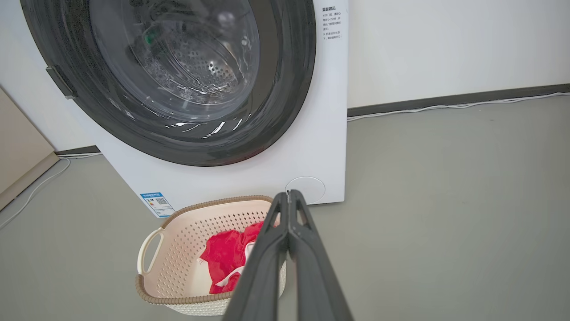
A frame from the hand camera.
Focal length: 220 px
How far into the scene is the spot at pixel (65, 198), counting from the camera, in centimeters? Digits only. 91.7
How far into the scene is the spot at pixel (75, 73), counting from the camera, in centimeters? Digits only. 38.5
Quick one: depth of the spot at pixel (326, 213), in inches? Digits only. 24.2
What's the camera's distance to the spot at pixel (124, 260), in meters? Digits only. 0.625
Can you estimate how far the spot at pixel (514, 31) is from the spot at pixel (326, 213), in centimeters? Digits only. 89.3
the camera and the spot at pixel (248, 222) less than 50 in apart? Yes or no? Yes
